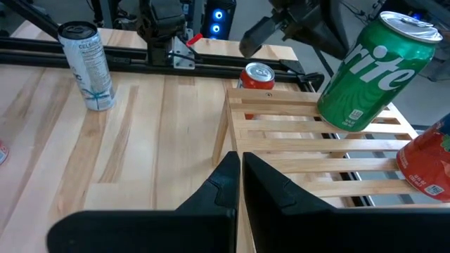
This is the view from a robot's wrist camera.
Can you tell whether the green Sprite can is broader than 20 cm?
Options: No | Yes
No
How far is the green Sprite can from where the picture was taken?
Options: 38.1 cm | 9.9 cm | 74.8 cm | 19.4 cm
19.4 cm
